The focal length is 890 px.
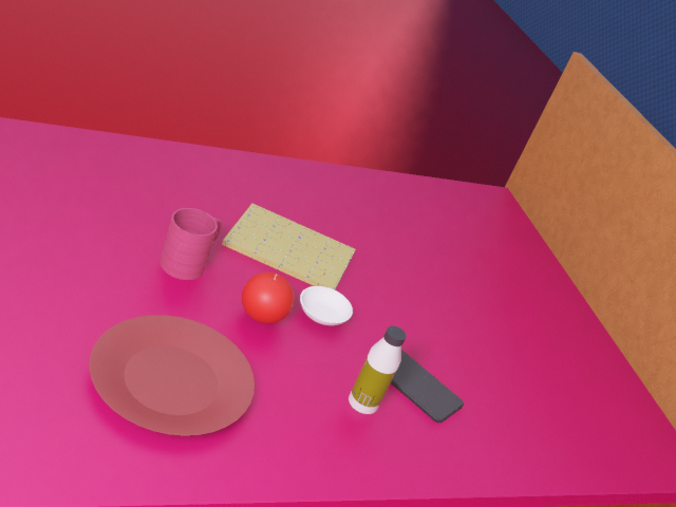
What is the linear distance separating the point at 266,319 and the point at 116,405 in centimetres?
30.1

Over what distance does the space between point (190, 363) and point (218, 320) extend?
4.65 inches

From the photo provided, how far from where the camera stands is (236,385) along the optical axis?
4.238 feet

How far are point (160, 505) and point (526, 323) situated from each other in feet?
2.726

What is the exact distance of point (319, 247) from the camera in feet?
5.384

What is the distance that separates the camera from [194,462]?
117.4 centimetres

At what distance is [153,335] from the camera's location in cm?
132.2

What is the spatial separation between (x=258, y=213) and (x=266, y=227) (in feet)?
0.137

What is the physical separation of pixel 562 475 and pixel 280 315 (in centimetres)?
50.2

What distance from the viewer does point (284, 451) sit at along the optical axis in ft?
4.060

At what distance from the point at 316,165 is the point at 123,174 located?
43.6 centimetres

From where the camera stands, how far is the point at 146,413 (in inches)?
47.24

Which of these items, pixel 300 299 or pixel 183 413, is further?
pixel 300 299

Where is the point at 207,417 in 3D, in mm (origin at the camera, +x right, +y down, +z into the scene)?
(-179, 225, 1227)

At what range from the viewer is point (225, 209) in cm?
166.0

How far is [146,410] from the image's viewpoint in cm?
120.8

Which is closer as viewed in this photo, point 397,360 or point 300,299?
point 397,360

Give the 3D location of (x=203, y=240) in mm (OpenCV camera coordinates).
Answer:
(-214, -21, 1422)

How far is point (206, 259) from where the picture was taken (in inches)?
57.69

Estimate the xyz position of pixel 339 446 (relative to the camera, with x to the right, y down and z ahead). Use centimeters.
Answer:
(0.2, 27.5, 127.8)

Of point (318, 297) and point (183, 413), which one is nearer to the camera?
point (183, 413)
